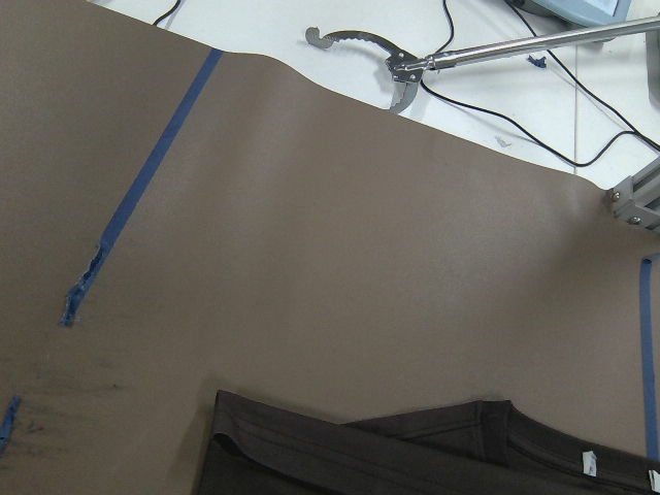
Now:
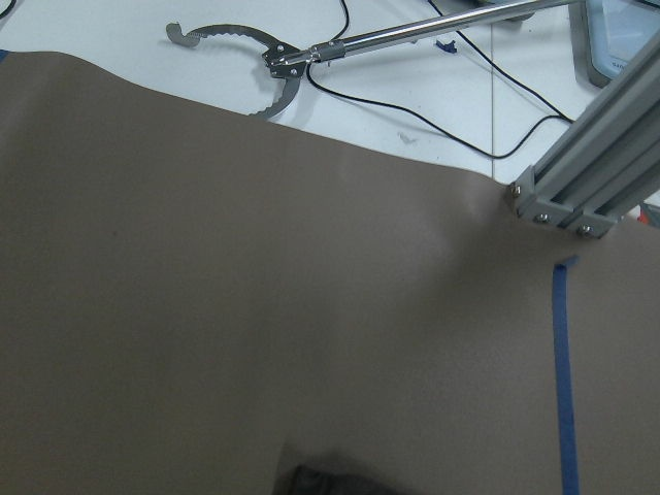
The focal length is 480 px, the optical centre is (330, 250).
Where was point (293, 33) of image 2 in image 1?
[407, 41]
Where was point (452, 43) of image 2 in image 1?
[542, 59]
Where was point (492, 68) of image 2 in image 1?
[576, 84]
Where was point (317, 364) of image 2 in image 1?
[464, 315]
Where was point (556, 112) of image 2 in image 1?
[631, 128]
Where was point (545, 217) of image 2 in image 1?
[638, 219]
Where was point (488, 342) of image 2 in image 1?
[590, 313]
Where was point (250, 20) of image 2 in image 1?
[371, 26]
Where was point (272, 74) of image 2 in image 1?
[394, 78]
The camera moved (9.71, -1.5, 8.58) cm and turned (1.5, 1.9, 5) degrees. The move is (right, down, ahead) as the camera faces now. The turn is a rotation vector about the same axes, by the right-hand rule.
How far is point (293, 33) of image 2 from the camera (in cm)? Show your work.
In image 1: (407, 41)
Lens distortion: small
With the camera's turn undone = (407, 41) rotated by (-1.5, -1.9, -5) degrees = (372, 51)
Disparity in x = 372 - 293 = 79 px
Pixels from centre = 372 - 330 = 42 px
Depth = (focal length · move right - pixels from centre · move ahead) / disparity = (480 · 9.71 - 42 · 8.58) / 79 = (4660.8 - 360.36) / 79 = 4300.44 / 79 = 54.4 cm
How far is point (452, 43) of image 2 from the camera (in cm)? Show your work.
In image 1: (542, 59)
Lens distortion: small
With the camera's turn undone = (542, 59) rotated by (-1.5, -1.9, -5) degrees = (505, 59)
Disparity in x = 505 - 452 = 53 px
Pixels from centre = 505 - 330 = 175 px
Depth = (focal length · move right - pixels from centre · move ahead) / disparity = (480 · 9.71 - 175 · 8.58) / 53 = (4660.8 - 1501.5) / 53 = 3159.3 / 53 = 59.6 cm
